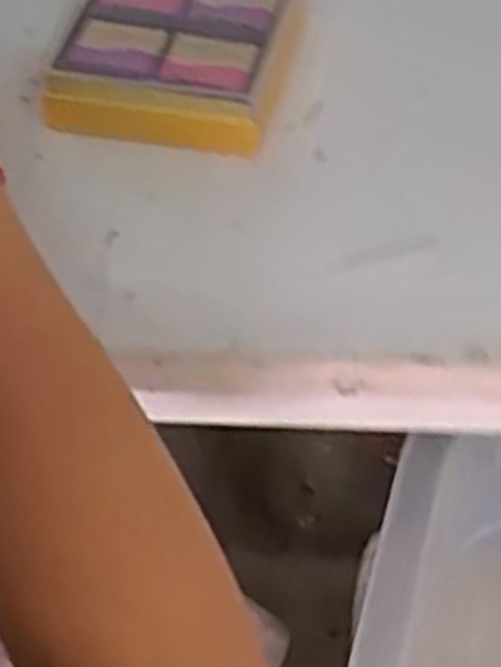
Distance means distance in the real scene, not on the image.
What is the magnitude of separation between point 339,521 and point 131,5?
2.269 feet

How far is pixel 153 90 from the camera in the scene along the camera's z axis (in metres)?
0.457

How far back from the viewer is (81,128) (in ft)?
1.590

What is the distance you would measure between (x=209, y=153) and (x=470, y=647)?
398mm

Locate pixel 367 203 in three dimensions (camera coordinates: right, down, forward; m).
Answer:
(0.051, -0.057, 0.458)

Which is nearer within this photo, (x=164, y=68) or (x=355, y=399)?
(x=355, y=399)

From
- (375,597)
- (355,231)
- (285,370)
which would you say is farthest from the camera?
(375,597)

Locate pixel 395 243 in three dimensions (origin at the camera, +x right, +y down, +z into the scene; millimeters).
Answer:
(62, -38, 448)

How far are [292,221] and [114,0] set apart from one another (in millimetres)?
144

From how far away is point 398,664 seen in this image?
653 millimetres

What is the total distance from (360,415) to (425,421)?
28mm

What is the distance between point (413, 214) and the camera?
17.71 inches

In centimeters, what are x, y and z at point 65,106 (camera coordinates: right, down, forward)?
(-8.5, -10.4, 47.7)

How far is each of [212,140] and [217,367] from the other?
0.118 meters

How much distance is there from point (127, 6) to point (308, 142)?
0.113 meters

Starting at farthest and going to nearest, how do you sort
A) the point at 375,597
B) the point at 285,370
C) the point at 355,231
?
the point at 375,597 → the point at 355,231 → the point at 285,370

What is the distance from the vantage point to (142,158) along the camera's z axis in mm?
482

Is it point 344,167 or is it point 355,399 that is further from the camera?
point 344,167

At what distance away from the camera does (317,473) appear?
1068 mm

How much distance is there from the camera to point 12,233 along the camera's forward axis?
0.359 metres

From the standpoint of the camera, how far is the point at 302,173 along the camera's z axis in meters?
0.472

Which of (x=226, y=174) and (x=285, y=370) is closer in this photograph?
(x=285, y=370)

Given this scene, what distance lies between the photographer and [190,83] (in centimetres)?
46.5
